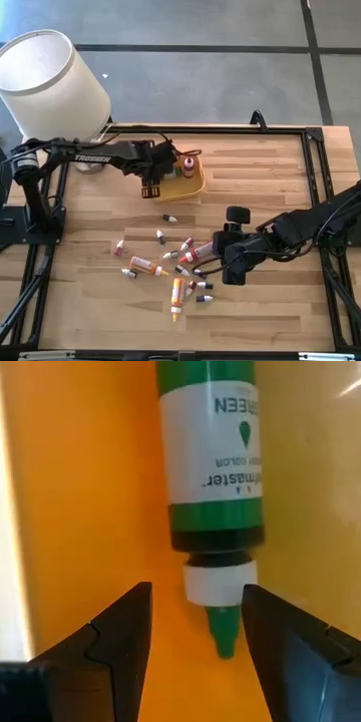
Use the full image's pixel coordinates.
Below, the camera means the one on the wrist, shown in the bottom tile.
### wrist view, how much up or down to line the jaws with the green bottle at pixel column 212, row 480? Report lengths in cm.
up by 3.9

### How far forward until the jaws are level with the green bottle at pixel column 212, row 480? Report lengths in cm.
0.8

